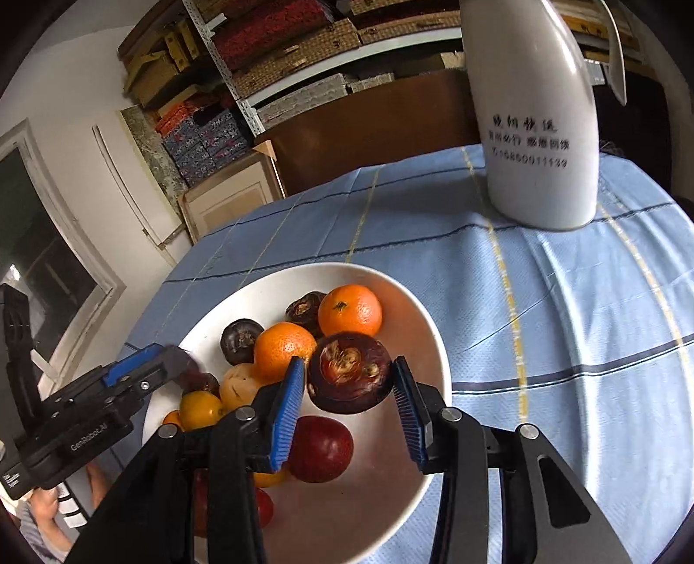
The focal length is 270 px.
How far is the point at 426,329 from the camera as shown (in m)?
0.149

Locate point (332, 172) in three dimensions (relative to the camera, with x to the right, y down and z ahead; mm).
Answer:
(-59, -452, 1046)

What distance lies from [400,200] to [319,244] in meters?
0.125

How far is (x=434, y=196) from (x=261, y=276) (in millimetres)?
251

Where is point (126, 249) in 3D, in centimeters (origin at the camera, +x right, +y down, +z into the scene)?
(-108.7, -17.5, 98.6)

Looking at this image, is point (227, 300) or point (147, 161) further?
point (147, 161)

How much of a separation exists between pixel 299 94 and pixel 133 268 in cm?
111.1

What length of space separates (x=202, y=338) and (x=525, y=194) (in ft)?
1.156

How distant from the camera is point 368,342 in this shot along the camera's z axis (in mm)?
121

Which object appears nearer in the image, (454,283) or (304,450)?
(304,450)

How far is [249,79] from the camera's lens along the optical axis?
817 millimetres

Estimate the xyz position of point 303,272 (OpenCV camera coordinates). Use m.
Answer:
(-0.040, -0.009, 0.246)

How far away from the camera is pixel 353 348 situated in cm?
11.8

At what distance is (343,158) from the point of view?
100.0cm

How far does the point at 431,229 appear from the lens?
278 mm

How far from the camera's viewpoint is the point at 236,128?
105.3 cm

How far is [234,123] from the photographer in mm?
1035

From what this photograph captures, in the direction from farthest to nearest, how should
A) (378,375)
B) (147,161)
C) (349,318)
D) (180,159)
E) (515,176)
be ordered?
1. (180,159)
2. (147,161)
3. (515,176)
4. (349,318)
5. (378,375)

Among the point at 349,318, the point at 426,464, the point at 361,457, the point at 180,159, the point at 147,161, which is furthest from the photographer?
the point at 180,159

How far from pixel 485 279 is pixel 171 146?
1640 millimetres

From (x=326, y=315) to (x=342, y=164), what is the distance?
97.5 centimetres

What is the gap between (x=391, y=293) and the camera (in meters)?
0.185
